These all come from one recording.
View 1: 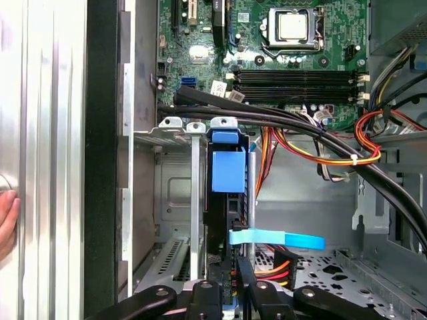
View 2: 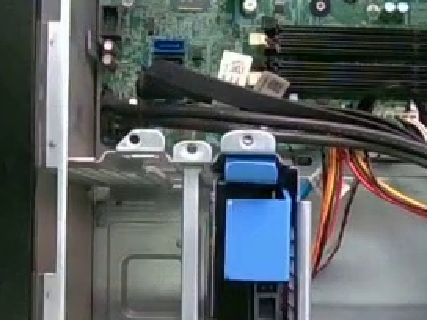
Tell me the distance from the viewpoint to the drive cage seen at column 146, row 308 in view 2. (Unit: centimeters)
Roughly 35.0 centimeters
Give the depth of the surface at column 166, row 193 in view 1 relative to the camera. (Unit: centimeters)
Roughly 32.7 centimeters
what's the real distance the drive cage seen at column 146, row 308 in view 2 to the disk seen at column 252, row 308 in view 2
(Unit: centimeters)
Roughly 16.2 centimeters
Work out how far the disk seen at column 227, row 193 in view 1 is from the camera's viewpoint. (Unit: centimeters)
Roughly 17.4 centimeters
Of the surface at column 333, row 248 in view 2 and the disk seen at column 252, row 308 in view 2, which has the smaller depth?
The disk seen at column 252, row 308 in view 2
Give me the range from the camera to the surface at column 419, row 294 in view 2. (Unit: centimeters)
Roughly 35.1 centimeters
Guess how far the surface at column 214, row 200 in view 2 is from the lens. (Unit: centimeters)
Roughly 20.8 centimeters
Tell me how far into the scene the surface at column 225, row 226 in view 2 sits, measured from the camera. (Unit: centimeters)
Roughly 20.3 centimeters
